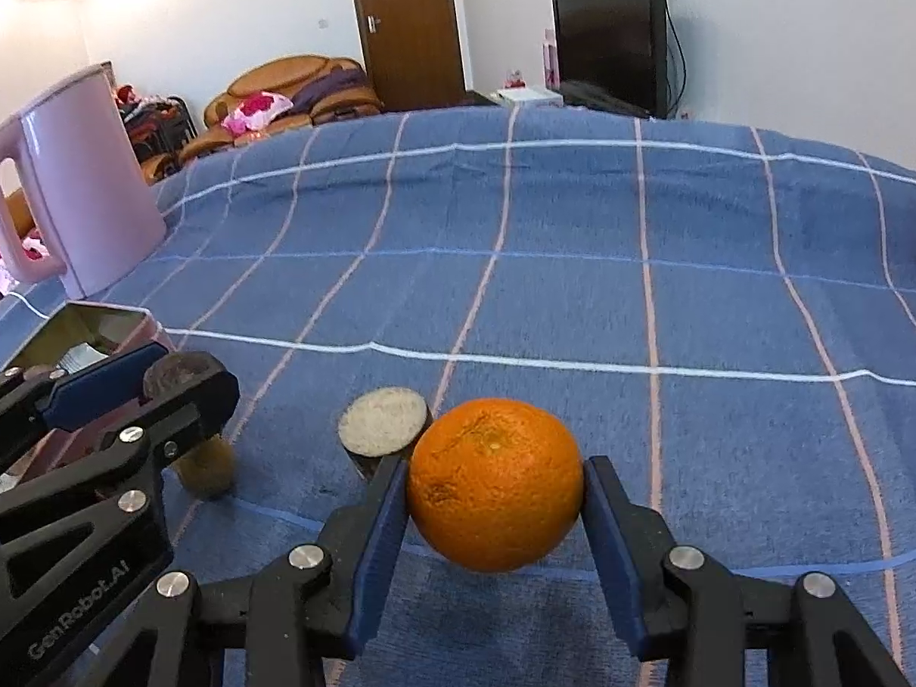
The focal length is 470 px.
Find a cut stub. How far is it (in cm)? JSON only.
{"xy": [383, 421], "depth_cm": 15.0}
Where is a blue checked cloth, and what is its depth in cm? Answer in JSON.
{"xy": [711, 299], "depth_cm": 22.2}
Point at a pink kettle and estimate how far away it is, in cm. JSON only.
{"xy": [106, 196], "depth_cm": 30.8}
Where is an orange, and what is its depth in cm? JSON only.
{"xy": [496, 469], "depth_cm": 10.1}
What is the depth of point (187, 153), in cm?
255.2
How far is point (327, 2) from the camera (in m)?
2.948
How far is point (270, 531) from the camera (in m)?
0.147
